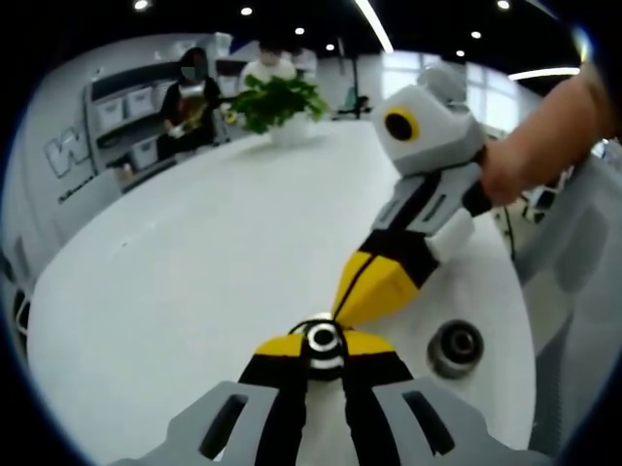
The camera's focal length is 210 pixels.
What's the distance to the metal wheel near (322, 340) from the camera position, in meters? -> 0.121 meters
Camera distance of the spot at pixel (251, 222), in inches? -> 10.9 inches
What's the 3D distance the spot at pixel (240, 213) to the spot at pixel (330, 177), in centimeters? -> 19.0 centimeters
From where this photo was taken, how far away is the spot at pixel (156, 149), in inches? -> 57.1 inches
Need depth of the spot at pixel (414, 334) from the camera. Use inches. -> 5.2 inches
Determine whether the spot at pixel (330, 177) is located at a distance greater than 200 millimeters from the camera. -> Yes
